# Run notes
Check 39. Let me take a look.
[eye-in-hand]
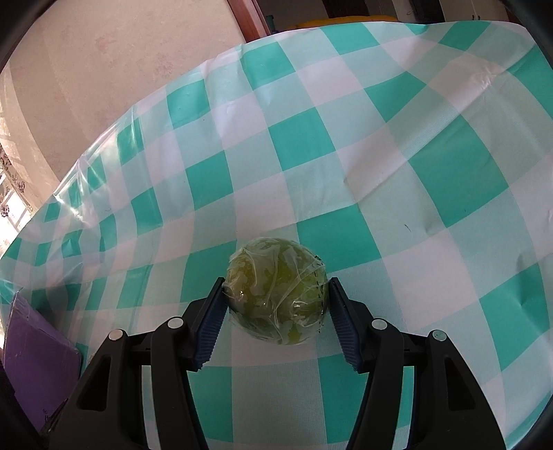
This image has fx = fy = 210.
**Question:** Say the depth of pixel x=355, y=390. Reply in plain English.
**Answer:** Roughly 87 mm.

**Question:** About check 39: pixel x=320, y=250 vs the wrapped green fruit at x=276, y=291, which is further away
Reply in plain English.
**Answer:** The farther one is pixel x=320, y=250.

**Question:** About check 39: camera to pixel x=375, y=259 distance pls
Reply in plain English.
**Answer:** About 139 mm from the camera.

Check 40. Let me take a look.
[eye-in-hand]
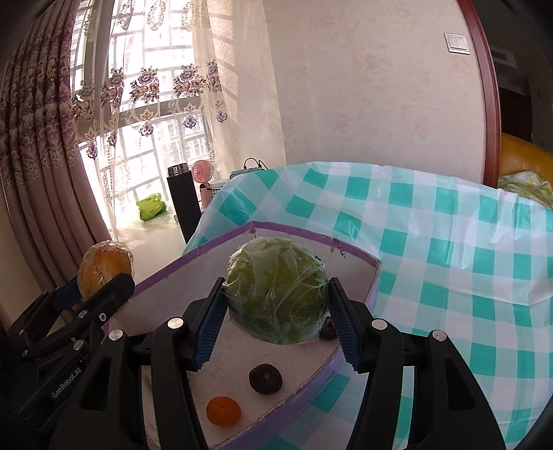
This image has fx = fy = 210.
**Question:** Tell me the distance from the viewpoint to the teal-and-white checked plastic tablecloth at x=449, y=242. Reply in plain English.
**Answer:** 343 mm or so.

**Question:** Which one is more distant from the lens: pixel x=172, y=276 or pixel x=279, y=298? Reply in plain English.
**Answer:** Pixel x=172, y=276 is further away.

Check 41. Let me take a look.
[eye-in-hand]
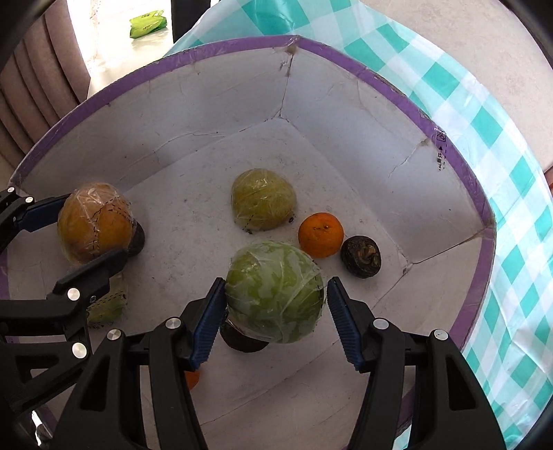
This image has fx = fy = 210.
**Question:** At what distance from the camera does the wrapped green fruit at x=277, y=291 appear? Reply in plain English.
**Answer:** 97 mm, roughly.

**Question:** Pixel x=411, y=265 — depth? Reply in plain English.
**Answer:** The camera is 189 mm from pixel x=411, y=265.

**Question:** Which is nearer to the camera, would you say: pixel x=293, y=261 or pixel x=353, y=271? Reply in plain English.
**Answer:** Closer: pixel x=293, y=261

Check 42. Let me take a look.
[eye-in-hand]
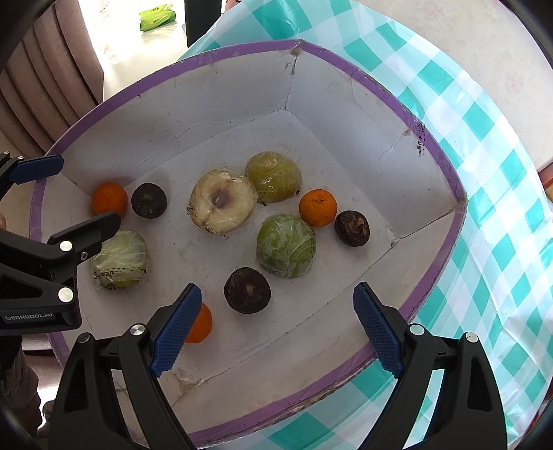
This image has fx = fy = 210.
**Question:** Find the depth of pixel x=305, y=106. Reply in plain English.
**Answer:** Looks like 246 mm.

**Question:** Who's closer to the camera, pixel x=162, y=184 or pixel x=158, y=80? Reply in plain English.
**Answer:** Pixel x=158, y=80 is closer.

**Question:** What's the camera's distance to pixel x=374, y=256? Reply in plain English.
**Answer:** Roughly 222 mm.

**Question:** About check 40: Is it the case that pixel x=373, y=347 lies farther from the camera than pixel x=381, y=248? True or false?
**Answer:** False

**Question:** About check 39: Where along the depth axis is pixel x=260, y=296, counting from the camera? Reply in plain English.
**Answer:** 93 mm.

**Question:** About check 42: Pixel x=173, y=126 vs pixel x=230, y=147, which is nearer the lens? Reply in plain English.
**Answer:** The nearer one is pixel x=173, y=126.

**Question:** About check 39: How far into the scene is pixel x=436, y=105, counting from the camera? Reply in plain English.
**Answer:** Roughly 100 mm from the viewpoint.

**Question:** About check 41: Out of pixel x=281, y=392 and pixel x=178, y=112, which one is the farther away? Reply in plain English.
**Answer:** Pixel x=178, y=112, by depth.

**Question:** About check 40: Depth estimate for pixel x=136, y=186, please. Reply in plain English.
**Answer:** The camera is 976 mm from pixel x=136, y=186.

